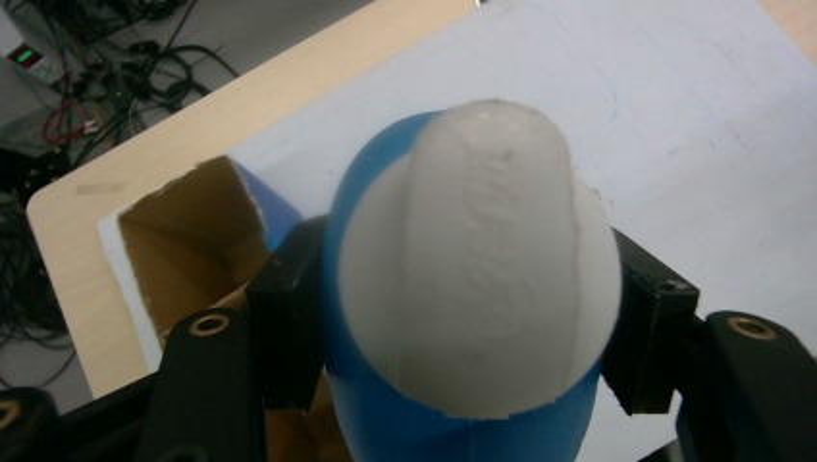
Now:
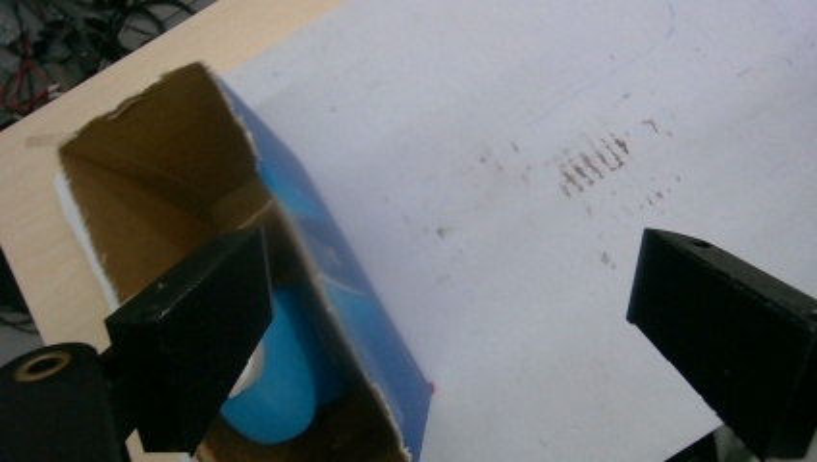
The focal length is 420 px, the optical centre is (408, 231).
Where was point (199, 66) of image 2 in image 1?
[225, 159]
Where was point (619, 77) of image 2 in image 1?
[570, 152]
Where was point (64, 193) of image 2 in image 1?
[105, 234]
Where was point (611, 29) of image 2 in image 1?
[565, 112]
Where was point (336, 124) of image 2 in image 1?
[333, 184]
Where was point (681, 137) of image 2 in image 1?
[621, 204]
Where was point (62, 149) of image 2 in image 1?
[120, 217]
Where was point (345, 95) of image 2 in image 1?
[342, 160]
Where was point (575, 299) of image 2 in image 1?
hidden
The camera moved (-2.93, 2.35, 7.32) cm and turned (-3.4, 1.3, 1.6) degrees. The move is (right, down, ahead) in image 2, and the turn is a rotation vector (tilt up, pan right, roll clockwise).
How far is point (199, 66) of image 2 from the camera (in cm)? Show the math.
In image 1: (225, 159)
Lens distortion: small
Corrected for the turn = (225, 159) rotated by (3.4, -1.3, -1.6) degrees = (209, 138)
Shift in y = 138 - 66 = 72 px
Pixels from centre = 138 - 231 = -93 px
Depth = (focal length × move down - pixels from centre × move ahead) / shift = (420 × 2.35 - (-93) × 7.32) / 72 = (987 - (-680.76)) / 72 = 1667.76 / 72 = 23.2 cm
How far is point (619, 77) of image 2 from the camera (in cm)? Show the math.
In image 1: (570, 152)
Lens distortion: small
Corrected for the turn = (570, 152) rotated by (3.4, -1.3, -1.6) degrees = (559, 122)
Shift in x = 559 - 619 = -60 px
Pixels from centre = 559 - 408 = 151 px
Depth = (focal length × move right - pixels from centre × move ahead) / shift = (420 × (-2.93) - 151 × 7.32) / (-60) = (-1230.6 - 1105.32) / (-60) = -2335.92 / (-60) = 38.9 cm
